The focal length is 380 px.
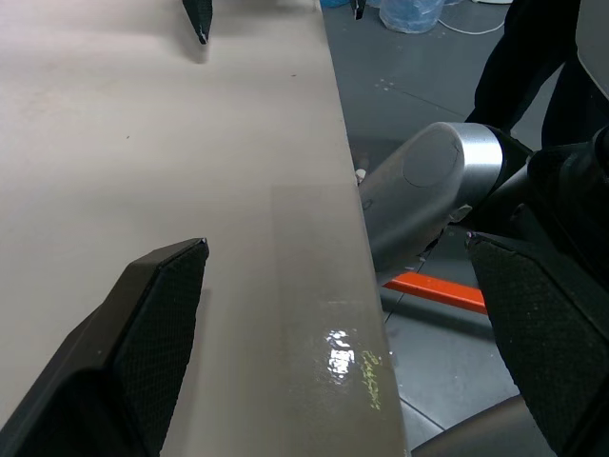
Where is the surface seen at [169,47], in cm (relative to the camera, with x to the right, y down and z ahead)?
(-7.7, -10.5, 21.3)

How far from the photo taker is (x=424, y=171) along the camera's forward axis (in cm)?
32.7

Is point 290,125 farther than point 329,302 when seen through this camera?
Yes

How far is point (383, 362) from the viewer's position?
108 millimetres

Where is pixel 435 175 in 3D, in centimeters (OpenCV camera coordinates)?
(11.1, -4.6, 31.8)

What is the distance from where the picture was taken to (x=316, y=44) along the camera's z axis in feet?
0.70

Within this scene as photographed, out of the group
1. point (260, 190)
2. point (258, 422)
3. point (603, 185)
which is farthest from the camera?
point (603, 185)

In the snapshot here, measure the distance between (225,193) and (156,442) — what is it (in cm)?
9.4

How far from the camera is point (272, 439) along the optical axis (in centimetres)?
9.5

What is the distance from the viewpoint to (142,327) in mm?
64

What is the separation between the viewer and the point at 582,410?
0.06 m

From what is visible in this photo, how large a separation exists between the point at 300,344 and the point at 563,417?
0.215ft

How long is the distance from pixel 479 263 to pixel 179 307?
0.247 feet

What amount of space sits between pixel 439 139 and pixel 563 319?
0.27m

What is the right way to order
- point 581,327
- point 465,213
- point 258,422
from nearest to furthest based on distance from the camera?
point 581,327, point 258,422, point 465,213

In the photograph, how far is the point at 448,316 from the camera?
3.036ft

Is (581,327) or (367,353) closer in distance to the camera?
(581,327)

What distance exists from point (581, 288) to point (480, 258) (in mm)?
31

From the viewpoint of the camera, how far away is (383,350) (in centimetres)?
11.0

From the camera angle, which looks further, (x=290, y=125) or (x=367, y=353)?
(x=290, y=125)

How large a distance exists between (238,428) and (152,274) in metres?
0.05

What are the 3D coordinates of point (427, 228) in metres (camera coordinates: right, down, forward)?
(0.112, -0.001, 0.342)

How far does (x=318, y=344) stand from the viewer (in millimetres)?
111
